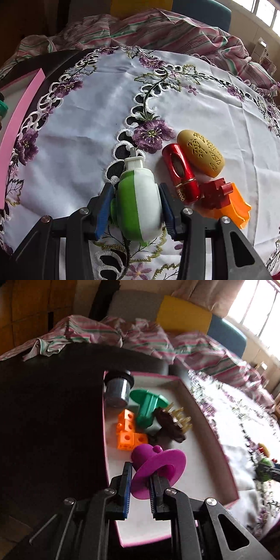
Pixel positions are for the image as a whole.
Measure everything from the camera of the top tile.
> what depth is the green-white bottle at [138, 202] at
8.8 cm
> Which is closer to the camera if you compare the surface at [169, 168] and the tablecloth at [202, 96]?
the surface at [169, 168]
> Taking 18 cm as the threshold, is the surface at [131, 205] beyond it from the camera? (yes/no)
no
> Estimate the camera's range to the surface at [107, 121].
18.4 cm
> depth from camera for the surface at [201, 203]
13.5 cm
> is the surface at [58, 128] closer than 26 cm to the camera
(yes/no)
yes
